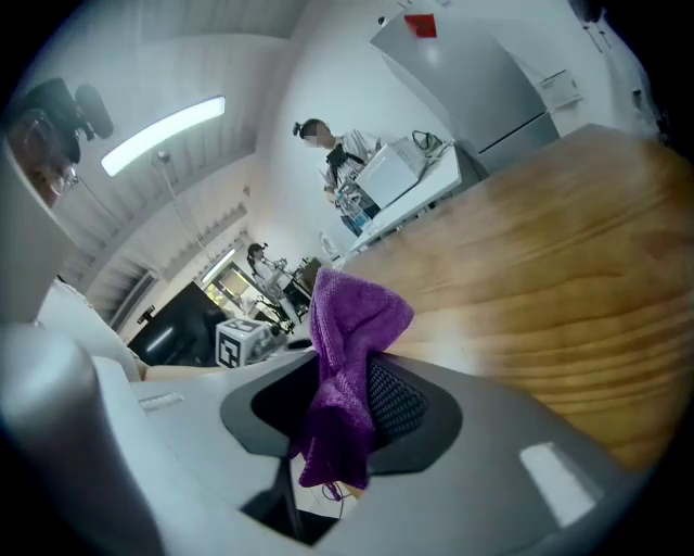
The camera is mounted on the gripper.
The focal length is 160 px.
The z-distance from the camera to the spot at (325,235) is 284.0cm.
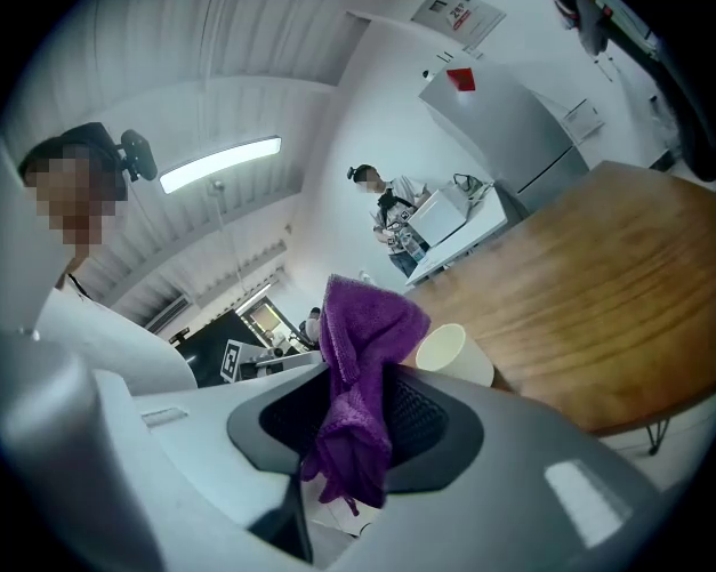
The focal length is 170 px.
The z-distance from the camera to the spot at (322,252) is 354.0cm.
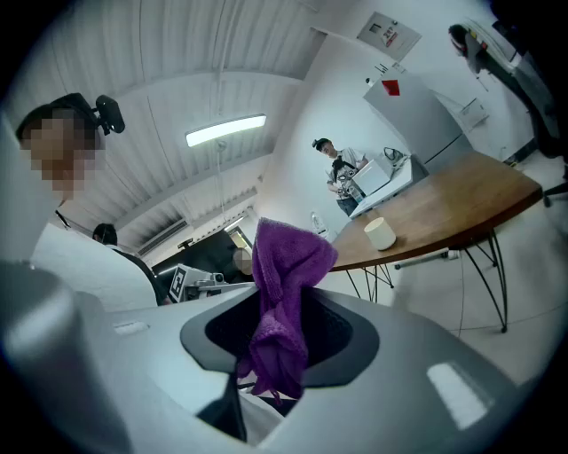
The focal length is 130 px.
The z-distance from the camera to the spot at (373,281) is 126.9cm.
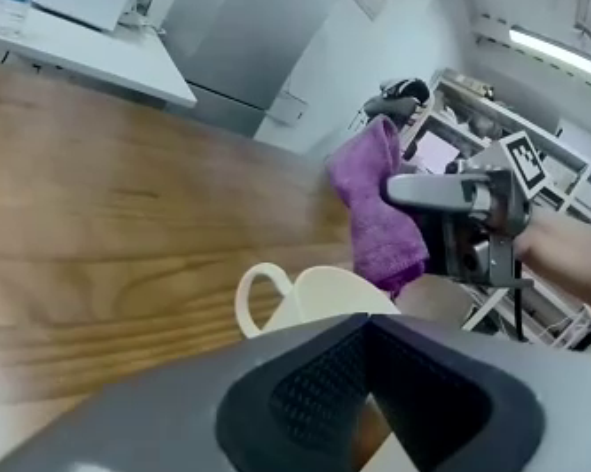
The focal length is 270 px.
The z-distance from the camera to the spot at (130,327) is 19.2cm.
